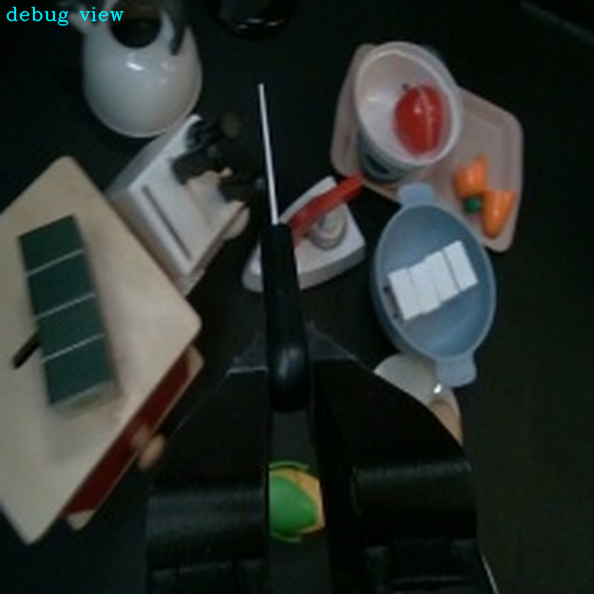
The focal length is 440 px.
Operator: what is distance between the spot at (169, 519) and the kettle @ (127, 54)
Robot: That's roughly 401mm.
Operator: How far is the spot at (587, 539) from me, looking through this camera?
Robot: Somewhere near 432mm.
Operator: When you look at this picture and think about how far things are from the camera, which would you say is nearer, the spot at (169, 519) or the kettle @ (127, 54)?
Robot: I'd say the spot at (169, 519).
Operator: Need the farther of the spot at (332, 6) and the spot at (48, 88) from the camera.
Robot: The farther one is the spot at (332, 6).
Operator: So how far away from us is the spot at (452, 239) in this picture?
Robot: I'd estimate 443mm.
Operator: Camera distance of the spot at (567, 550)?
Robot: 425mm or so.
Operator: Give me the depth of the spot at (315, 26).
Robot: 518mm or so.
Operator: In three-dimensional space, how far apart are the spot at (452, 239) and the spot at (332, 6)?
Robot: That's roughly 264mm.
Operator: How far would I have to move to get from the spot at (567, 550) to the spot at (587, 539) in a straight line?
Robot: Somewhere around 24mm.
